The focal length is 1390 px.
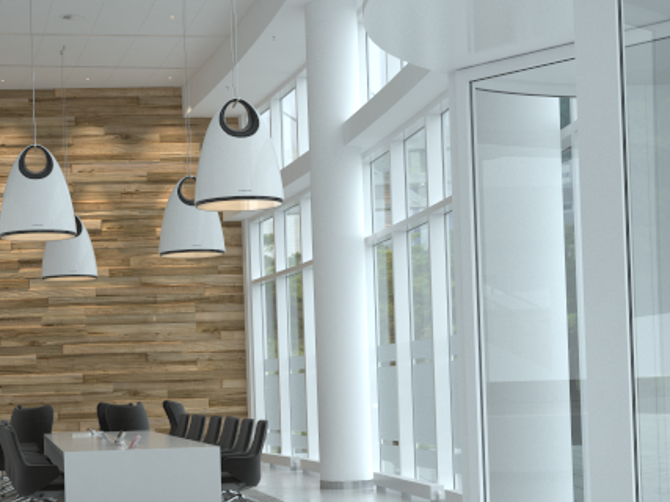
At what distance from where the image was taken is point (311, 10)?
17964 millimetres

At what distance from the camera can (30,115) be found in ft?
80.0

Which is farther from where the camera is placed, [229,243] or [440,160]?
[229,243]

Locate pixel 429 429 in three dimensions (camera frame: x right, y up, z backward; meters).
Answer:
(1.08, -2.05, -16.12)

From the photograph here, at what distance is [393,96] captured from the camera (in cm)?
1538

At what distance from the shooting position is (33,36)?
21.0 m

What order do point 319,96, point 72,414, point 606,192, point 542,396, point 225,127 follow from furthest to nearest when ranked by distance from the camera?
1. point 72,414
2. point 319,96
3. point 225,127
4. point 542,396
5. point 606,192

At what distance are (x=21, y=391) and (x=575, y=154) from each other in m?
17.5

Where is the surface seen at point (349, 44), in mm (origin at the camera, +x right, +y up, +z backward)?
(153, 2574, -17909)

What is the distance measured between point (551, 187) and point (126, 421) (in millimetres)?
12909

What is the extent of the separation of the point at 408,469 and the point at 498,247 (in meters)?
8.87

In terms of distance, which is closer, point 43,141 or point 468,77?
point 468,77

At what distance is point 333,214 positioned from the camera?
17619mm

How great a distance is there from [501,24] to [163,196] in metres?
17.6

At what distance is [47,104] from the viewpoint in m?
24.5

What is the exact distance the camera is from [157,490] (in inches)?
514

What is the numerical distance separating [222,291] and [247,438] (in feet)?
34.3

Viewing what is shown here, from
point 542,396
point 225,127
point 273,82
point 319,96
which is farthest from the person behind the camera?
point 273,82

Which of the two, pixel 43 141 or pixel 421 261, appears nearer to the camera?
pixel 421 261

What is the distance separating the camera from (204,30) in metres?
21.2

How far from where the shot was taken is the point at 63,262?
68.9ft

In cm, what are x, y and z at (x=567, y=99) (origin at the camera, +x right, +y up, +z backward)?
(127, 83, -801)

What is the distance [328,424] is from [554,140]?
986cm
